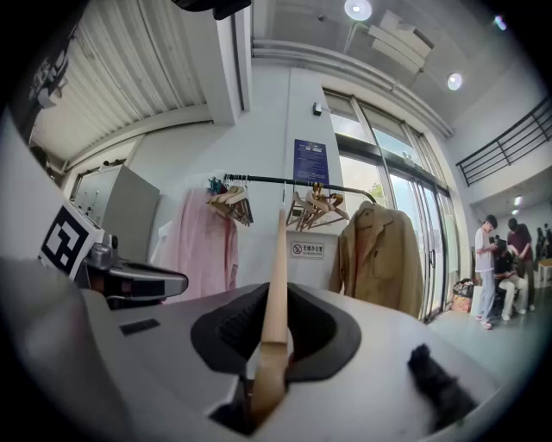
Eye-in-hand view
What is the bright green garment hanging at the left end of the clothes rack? The garment at the left end of the rack is pink, not bright green.
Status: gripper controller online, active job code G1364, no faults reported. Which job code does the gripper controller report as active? The active job code is G1364.
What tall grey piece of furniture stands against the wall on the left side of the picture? A cabinet
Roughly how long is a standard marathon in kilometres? About 42 kilometres
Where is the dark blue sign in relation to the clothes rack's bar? The dark blue sign is on the wall above the bar of the clothes rack.
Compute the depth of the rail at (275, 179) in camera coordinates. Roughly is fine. 65cm
